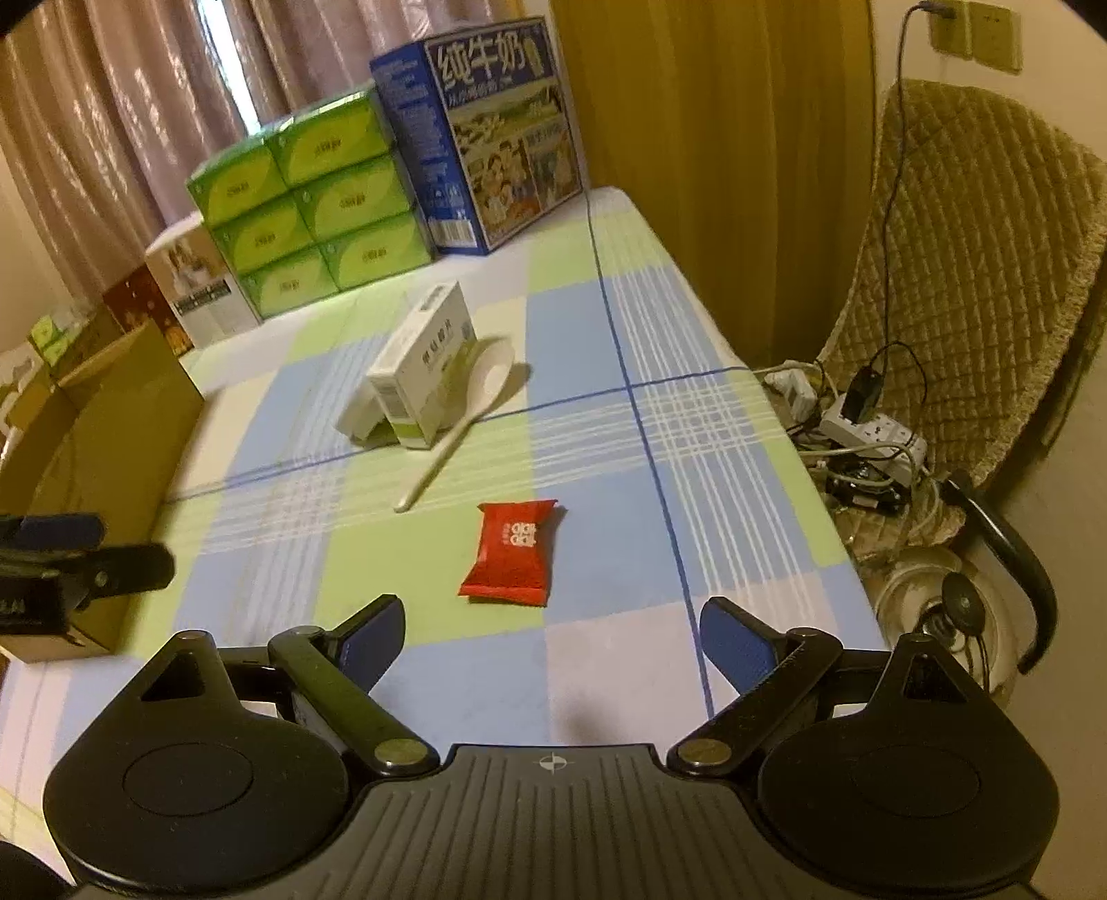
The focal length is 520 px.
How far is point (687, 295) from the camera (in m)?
0.44
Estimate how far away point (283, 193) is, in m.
0.49
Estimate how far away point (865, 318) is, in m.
0.71
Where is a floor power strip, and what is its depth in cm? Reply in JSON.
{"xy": [882, 429], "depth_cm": 59.3}
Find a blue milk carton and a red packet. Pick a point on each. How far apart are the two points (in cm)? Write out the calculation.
Blue milk carton: at (474, 104), depth ≈ 47.2 cm
Red packet: at (509, 570), depth ≈ 27.8 cm
Offset across the image ≈ 47.8 cm
Depth offset = 47.2 - 27.8 = 19.4 cm
Straight-line distance = sqrt(offset across the image^2 + depth offset^2) = sqrt(47.8^2 + 19.4^2) = 51.6 cm
